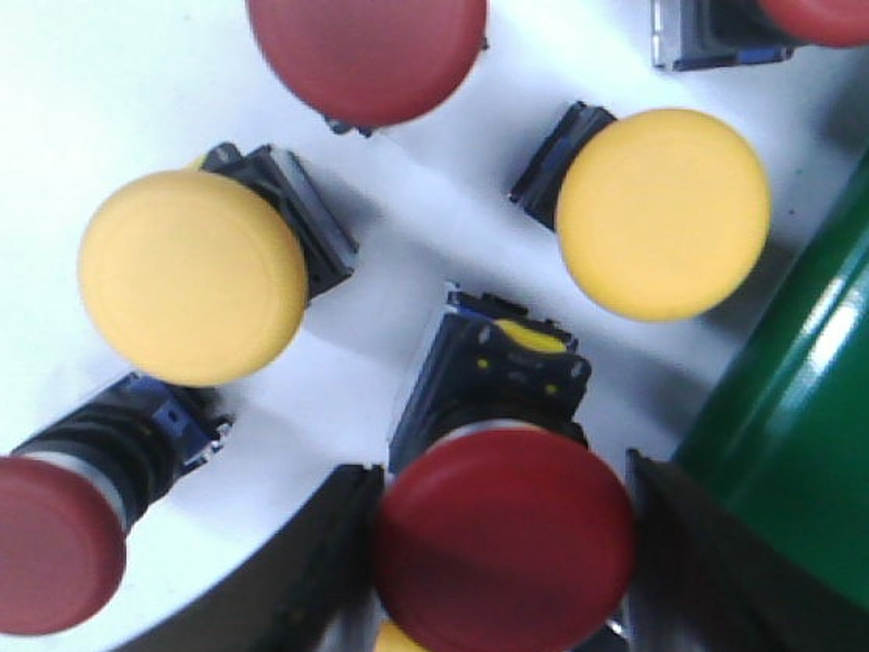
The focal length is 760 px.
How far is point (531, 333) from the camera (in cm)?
15.3
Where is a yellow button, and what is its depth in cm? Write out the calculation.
Location: (663, 201)
Opposite edges: (561, 241), (768, 189)
Apparent size = √((768 − 561)² + (241 − 189)²) = 213 px
Physical size ≈ 3.8 cm
Distance = focal length × physical size / apparent size = 760 × 3.8 / 213 = 13.6 cm
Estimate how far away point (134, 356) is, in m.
0.137
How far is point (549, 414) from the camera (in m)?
0.152
